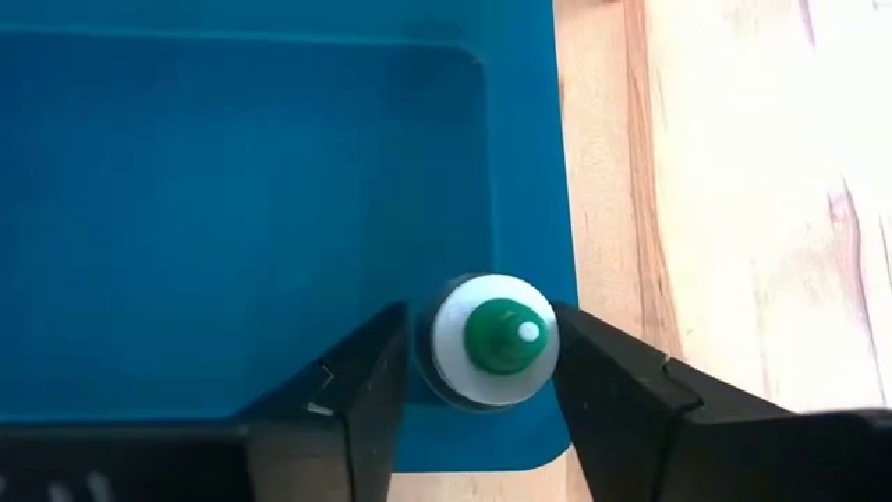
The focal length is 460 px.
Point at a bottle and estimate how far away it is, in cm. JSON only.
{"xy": [491, 339], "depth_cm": 8.7}
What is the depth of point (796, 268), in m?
0.21
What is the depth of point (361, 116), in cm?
20.7
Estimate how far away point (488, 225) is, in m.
0.20
